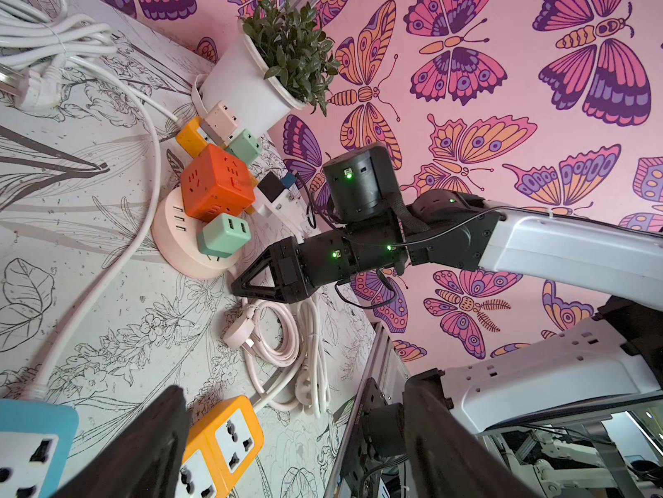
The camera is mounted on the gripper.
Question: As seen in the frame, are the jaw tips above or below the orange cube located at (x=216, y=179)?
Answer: below

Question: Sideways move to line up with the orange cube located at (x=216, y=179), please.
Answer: 3 in to the left

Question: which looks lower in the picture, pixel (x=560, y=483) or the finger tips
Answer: pixel (x=560, y=483)

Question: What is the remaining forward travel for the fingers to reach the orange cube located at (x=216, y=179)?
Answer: 9 in

